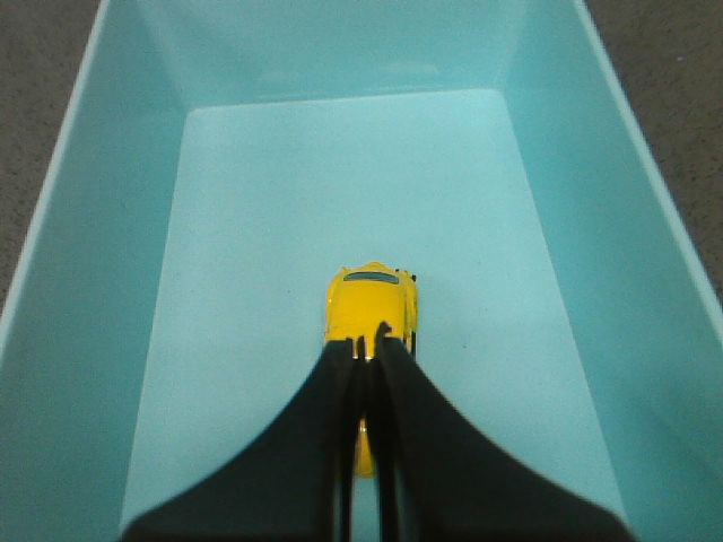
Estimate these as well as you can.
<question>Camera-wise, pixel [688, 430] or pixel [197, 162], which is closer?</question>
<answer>pixel [688, 430]</answer>
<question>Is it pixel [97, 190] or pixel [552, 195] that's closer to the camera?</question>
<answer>pixel [97, 190]</answer>
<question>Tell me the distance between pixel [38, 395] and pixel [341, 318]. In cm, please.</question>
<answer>about 11.7 cm</answer>
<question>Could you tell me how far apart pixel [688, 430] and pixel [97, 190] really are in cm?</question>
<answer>about 25.7 cm</answer>
